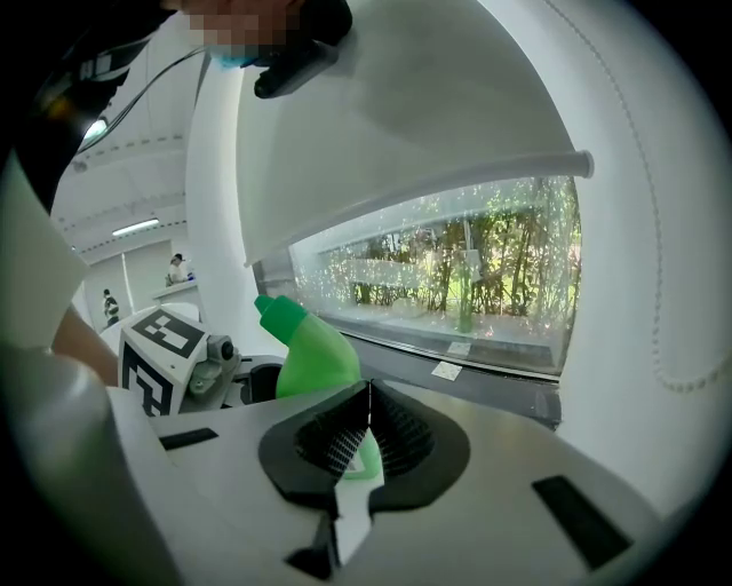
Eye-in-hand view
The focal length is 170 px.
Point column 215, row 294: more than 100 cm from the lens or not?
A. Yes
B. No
B.

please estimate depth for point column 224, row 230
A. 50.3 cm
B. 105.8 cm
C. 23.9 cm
A.

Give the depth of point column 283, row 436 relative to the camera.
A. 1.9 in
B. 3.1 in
A.

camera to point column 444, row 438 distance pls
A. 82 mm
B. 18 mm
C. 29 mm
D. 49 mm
D.

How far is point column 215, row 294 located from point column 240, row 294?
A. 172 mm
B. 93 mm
B.

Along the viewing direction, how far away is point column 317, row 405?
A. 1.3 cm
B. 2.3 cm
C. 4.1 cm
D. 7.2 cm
D.

